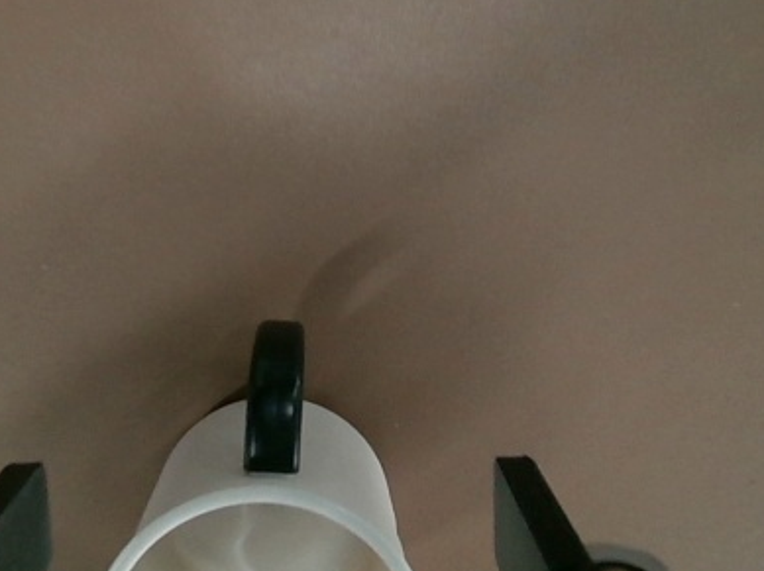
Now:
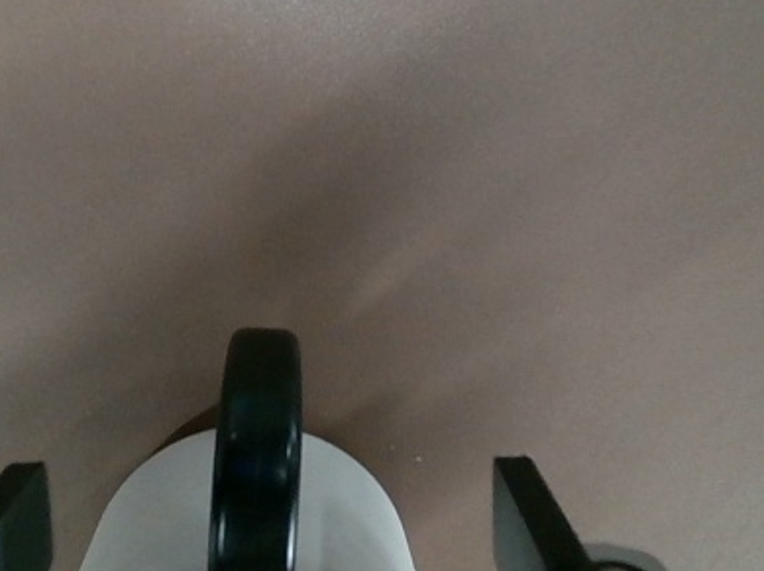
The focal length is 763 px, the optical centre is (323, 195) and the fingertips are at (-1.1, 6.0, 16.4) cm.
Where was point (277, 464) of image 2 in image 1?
[286, 403]
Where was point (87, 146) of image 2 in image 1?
[157, 197]
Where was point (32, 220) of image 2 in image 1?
[117, 251]
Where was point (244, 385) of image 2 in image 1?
[267, 354]
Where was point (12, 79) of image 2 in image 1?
[105, 151]
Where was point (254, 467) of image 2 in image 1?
[272, 405]
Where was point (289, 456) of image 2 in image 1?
[295, 397]
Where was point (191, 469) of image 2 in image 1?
[231, 422]
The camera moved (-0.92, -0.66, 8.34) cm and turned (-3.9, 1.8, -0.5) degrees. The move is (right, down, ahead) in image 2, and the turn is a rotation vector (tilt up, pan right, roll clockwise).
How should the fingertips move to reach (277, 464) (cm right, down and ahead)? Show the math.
Match in image 1: (286, 403)
Lens distortion: small
With the camera's turn undone = (286, 403) rotated by (3.9, -1.8, 0.5) degrees = (261, 348)
Shift in y = 348 - 464 = -116 px
Pixels from centre = 348 - 195 = 153 px
Depth = (focal length * move down - pixels from centre * move ahead) / shift = (763 * (-0.66) - 153 * 8.34) / (-116) = (-503.58 - 1276.02) / (-116) = -1779.6 / (-116) = 15.3 cm
Right of the camera = (x - centre x) * depth / focal length = (277 - 323) * 15.3 / 763 = -0.9 cm
Down from the camera = (y - centre y) * depth / focal length = (464 - 195) * 15.3 / 763 = 5.4 cm
From the fingertips = (right, down, depth) - fingertips = (-0.9, 5.4, 15.3) - (-1.1, 6.0, 16.4) = (0.2, -0.6, -1.1) cm
Between the fingers? yes
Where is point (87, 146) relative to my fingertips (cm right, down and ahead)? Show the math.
Match in image 1: (157, 197)
Lens distortion: small
With the camera's turn undone = (157, 197) rotated by (3.9, -1.8, 0.5) degrees = (132, 143)
Shift in x = 132 - 87 = 45 px
Pixels from centre = 132 - 323 = -191 px
Depth = (focal length * move right - pixels from centre * move ahead) / shift = (763 * (-0.92) - (-191) * 8.34) / 45 = (-701.96 - (-1592.94)) / 45 = 890.98 / 45 = 19.8 cm
Right of the camera = (x - centre x) * depth / focal length = (87 - 323) * 19.8 / 763 = -6.1 cm
Down from the camera = (y - centre y) * depth / focal length = (146 - 195) * 19.8 / 763 = -1.3 cm
From the fingertips = (right, down, depth) - fingertips = (-6.1, -1.3, 19.8) - (-1.1, 6.0, 16.4) = (-5.0, -7.3, 3.4) cm
Between the fingers? no
